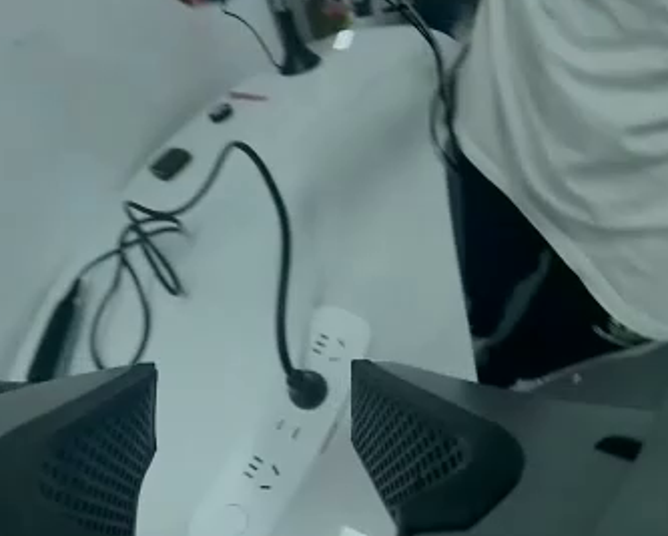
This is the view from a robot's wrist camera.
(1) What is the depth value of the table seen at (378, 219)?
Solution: That's 30.8 centimetres.
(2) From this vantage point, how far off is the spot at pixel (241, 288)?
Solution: Looks like 29.8 centimetres.
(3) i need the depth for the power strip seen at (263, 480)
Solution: Roughly 21.0 centimetres.
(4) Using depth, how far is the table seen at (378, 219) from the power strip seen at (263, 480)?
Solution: Looks like 25.0 centimetres.
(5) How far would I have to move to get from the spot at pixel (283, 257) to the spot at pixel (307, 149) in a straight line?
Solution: 17.0 centimetres
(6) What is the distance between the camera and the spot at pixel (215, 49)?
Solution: About 55.8 centimetres from the camera.
